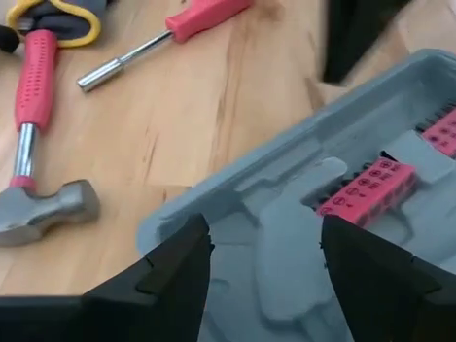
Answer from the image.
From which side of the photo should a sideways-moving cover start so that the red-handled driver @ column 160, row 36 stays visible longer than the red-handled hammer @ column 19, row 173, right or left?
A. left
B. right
A
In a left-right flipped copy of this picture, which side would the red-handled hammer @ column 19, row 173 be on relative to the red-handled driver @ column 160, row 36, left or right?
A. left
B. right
B
